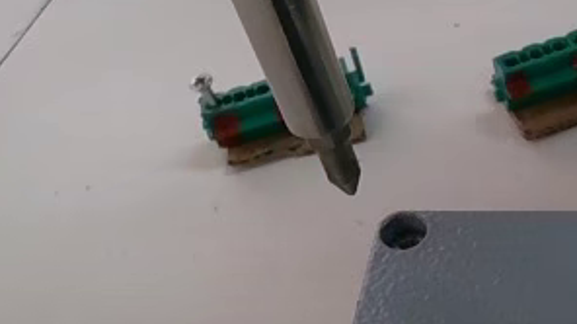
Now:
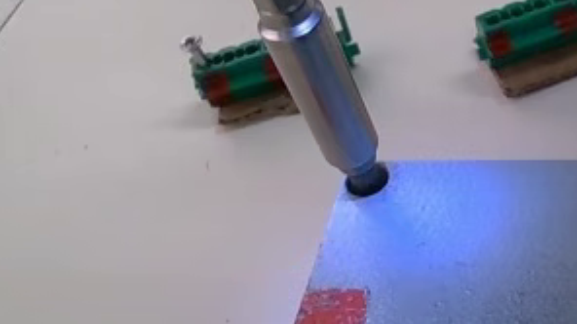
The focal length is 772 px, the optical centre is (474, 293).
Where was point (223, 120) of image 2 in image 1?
[232, 161]
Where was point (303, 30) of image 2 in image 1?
moved
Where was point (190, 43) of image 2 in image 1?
[199, 83]
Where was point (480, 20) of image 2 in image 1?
[498, 62]
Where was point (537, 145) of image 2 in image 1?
[559, 188]
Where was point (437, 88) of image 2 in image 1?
[454, 130]
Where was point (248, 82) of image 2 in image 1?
[259, 123]
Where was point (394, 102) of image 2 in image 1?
[410, 144]
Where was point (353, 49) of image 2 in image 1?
[366, 90]
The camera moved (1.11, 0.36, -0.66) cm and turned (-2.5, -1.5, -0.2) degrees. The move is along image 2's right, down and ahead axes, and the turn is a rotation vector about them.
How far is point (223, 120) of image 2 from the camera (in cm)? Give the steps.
In image 1: (232, 161)
Lens distortion: small
Corrected for the turn = (232, 161) rotated by (2.5, 1.5, 0.2) degrees = (253, 126)
Parallax in x = 253 - 223 = 30 px
Pixels from centre = 253 - 474 = -221 px
Depth = (focal length · move right - pixels from centre · move ahead) / parallax = (772 · 1.11 - (-221) · (-0.66)) / 30 = (856.92 - 145.86) / 30 = 711.06 / 30 = 23.7 cm
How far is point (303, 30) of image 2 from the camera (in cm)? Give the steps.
In image 1: it moved, so can't triangulate
Estimated depth ≈ 10.2 cm
